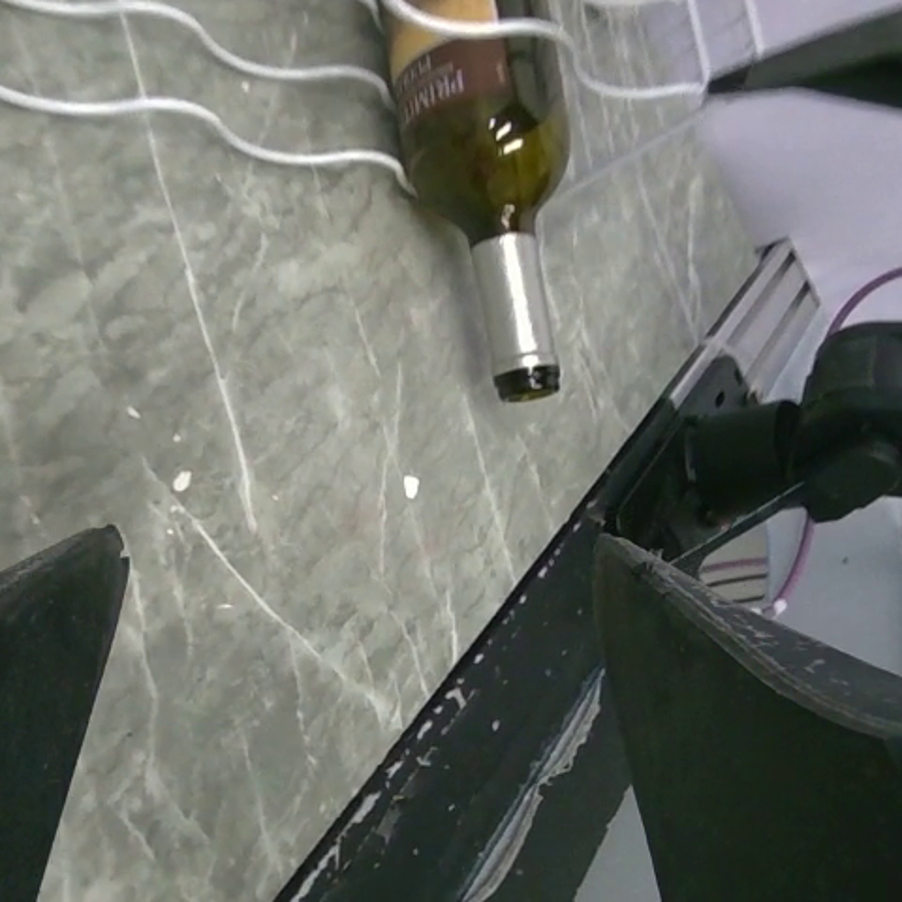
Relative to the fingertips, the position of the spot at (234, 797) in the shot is lower.
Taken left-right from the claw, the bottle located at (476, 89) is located 0.039 m right.
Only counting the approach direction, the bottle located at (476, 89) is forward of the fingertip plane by 0.243 m.
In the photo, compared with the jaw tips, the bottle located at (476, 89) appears higher.
